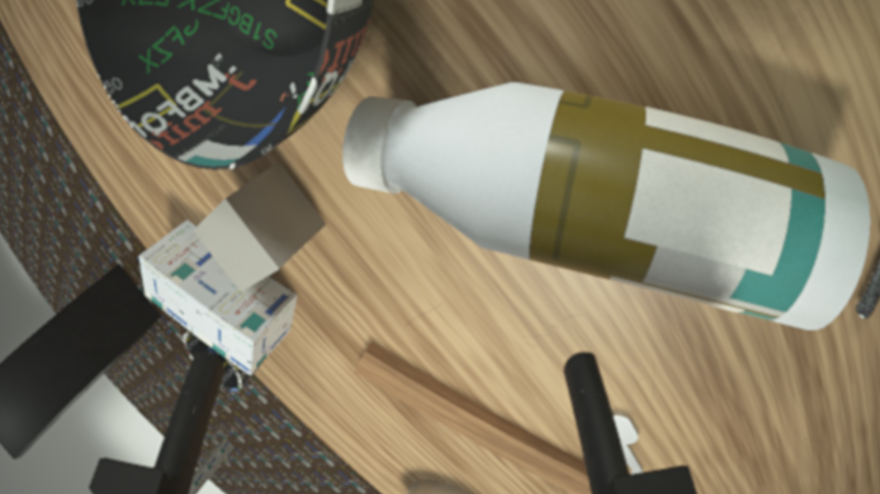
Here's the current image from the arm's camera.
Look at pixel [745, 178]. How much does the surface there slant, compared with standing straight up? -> 39 deg
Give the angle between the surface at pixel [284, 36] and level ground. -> 0 deg
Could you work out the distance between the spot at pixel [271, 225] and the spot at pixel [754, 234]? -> 7 in
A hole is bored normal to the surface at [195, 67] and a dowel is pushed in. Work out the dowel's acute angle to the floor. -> 33 deg
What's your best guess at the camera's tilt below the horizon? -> 50 deg
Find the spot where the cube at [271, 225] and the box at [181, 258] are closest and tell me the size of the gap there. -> 1 in
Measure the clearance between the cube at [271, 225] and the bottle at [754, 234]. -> 2 in
